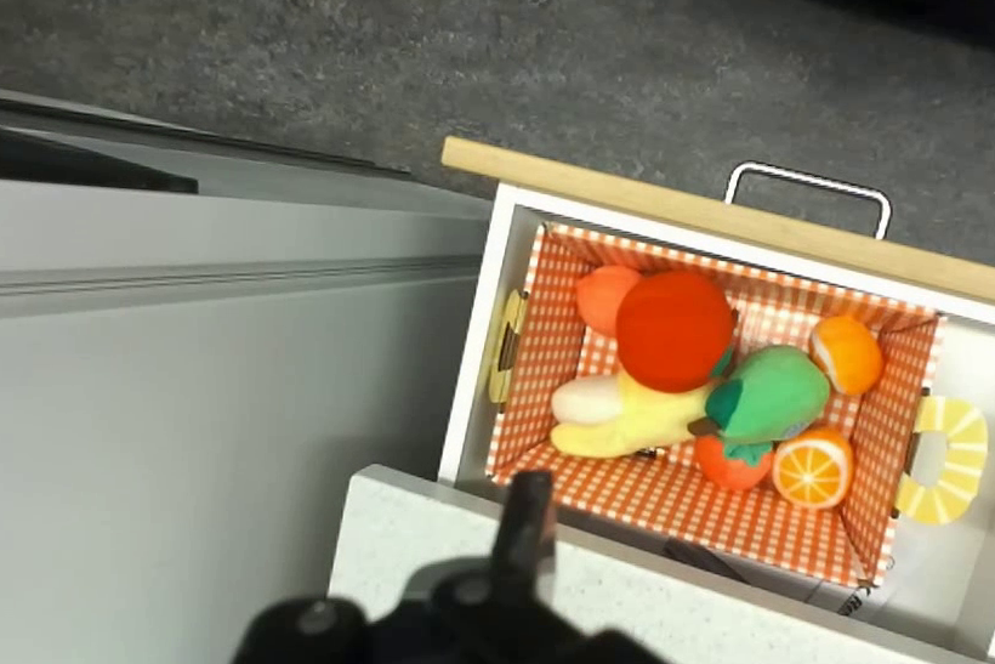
Input: What would you say the width of the green toy near [772, 395] is?
Output: Approximately 78 mm.
Input: Compute the depth of the checkered basket near [881, 446] in camera coordinates.
Output: Approximately 585 mm.
Input: How much distance lies between the rounded red-orange blob near [676, 330] and the pale yellow toy near [629, 414], point to point?
Output: Approximately 85 mm.
